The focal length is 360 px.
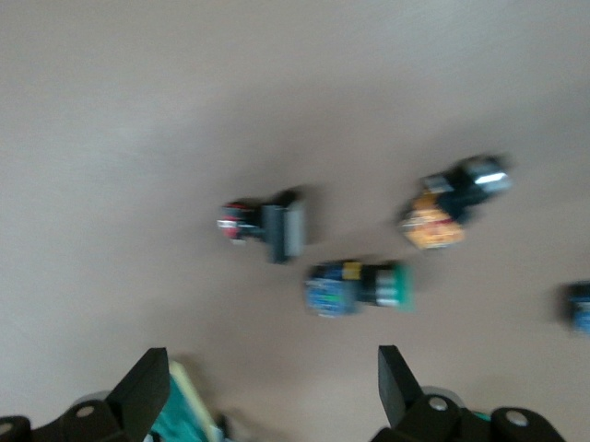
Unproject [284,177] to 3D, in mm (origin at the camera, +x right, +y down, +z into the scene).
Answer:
(-10, -35, 277)

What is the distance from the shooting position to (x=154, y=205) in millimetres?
307

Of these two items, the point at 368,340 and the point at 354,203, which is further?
the point at 368,340

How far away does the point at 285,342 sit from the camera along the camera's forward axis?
34.5cm

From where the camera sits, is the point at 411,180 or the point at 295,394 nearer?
the point at 411,180

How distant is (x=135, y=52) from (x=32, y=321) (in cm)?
32.4

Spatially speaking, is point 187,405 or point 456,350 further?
point 187,405

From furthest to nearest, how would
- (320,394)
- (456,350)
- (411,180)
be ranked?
(320,394)
(456,350)
(411,180)

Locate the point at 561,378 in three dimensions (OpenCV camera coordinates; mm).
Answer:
(231, 136, 309)

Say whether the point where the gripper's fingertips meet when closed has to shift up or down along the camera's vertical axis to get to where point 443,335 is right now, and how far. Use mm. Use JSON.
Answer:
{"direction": "down", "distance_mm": 40}

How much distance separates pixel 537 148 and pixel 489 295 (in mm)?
120

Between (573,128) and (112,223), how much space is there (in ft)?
1.201

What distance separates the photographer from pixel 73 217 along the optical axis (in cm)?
32.7

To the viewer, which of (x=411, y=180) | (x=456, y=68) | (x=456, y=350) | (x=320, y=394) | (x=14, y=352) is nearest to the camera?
(x=456, y=68)

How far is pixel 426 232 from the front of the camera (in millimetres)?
248

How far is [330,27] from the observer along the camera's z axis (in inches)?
9.08

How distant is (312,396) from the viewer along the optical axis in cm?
36.8

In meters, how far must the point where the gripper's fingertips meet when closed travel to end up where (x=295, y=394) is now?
0.240

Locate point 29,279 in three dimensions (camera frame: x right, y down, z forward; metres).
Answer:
(-0.280, 0.060, 0.369)

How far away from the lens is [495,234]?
0.267 metres

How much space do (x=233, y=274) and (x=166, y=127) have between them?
13.7cm

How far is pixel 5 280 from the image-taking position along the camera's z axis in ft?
1.230

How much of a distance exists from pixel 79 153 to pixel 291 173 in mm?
182

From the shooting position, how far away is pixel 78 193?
0.316m

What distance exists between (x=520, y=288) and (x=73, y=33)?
1.291ft

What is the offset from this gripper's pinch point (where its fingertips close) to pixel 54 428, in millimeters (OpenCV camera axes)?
(-59, -1, -63)

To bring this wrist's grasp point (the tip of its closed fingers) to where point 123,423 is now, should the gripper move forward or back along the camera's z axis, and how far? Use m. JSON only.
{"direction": "back", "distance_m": 0.052}
